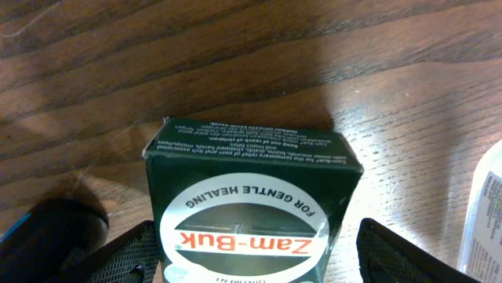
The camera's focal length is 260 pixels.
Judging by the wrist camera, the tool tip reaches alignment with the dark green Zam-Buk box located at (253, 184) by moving up.
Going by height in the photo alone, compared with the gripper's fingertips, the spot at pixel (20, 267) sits lower.
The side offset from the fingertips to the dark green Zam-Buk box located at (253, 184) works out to 0.1cm right.
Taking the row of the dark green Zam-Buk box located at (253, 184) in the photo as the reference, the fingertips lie below it.
